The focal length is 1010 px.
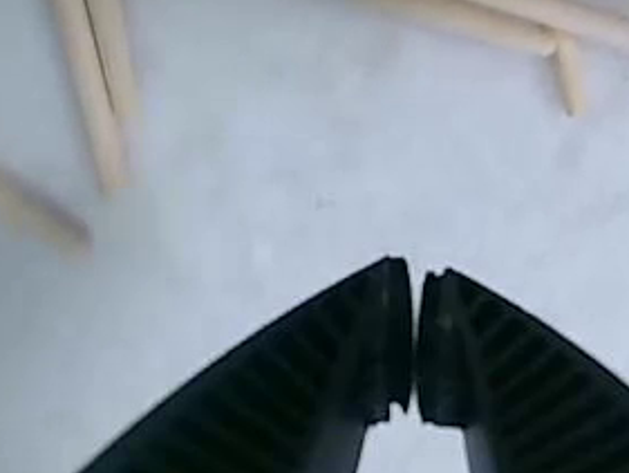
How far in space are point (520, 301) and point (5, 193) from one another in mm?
93

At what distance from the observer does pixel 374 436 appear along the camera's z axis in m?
0.193

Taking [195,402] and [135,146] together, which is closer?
[195,402]

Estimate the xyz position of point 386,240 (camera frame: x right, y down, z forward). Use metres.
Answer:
(0.013, 0.001, 0.184)

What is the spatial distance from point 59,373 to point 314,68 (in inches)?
2.83

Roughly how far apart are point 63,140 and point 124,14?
24mm

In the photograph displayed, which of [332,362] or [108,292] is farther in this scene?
[108,292]

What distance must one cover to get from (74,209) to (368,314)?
0.078 metres

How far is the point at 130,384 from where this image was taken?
194mm

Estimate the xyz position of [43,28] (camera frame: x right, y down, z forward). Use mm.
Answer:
(-45, -35, 177)

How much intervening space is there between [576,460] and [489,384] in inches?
0.65

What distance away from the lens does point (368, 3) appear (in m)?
0.172

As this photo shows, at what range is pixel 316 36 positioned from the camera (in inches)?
6.88

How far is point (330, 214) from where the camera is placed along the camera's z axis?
18.3 cm

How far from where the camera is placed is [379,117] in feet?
0.584

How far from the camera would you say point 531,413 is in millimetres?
106

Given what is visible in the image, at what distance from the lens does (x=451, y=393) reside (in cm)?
12.3

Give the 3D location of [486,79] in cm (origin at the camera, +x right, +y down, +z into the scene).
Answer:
(3.0, -2.8, 17.5)

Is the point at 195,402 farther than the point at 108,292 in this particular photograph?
No

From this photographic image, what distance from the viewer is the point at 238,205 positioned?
0.183 meters

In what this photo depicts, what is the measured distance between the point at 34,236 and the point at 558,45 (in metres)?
0.097
